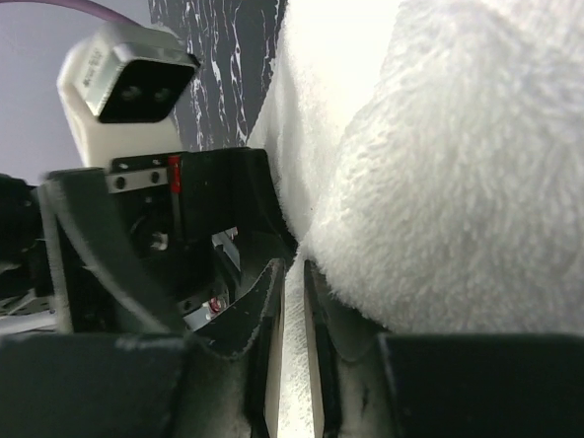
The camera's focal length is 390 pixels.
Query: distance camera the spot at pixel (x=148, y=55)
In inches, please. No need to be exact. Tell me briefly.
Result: The camera sees the spot at pixel (x=148, y=55) at a depth of 6 inches.
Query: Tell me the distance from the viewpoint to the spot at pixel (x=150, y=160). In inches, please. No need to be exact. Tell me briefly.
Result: The depth of the spot at pixel (x=150, y=160) is 8 inches.
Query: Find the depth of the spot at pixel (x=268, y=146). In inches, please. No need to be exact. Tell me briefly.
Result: Relative to the camera, the spot at pixel (x=268, y=146) sits at a depth of 9 inches.
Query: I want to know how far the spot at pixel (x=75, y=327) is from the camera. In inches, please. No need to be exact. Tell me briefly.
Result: The camera sees the spot at pixel (x=75, y=327) at a depth of 6 inches.
